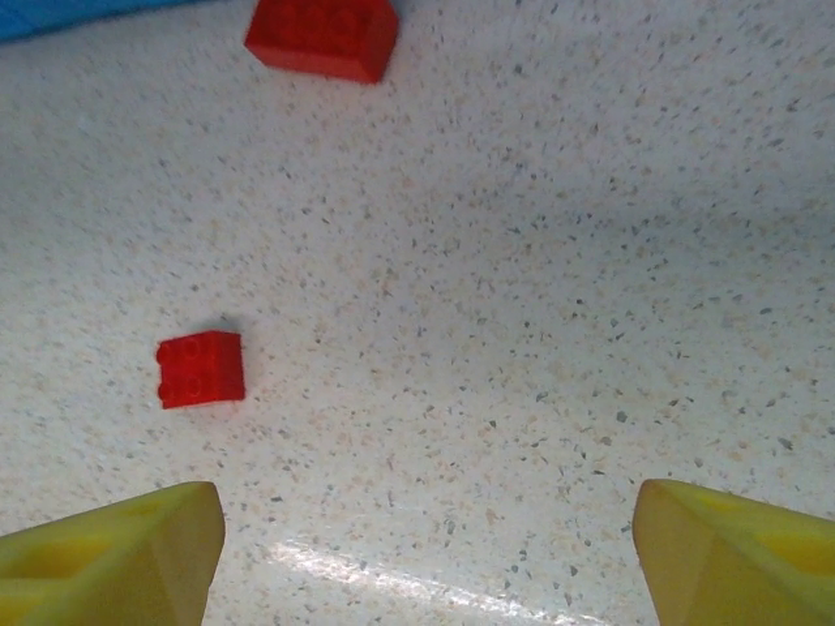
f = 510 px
camera range to the red lego near 332,38 = 21.8 cm
fingers-to-red lego near 332,38 vertical offset, tool frame = Up: 8.4 cm
the red lego near 332,38 left or right of hand = Left
